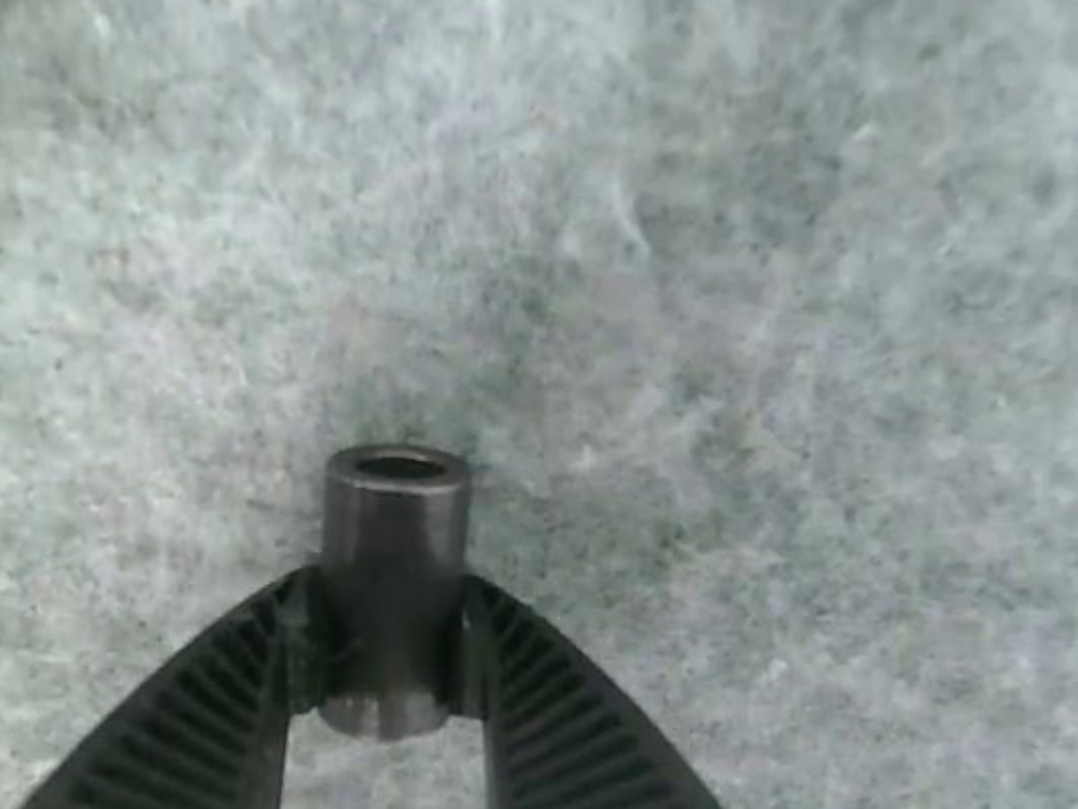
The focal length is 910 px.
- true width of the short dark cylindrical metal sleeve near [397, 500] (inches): 0.7
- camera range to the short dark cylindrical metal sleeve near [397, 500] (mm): 110
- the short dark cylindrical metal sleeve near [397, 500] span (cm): 3.8
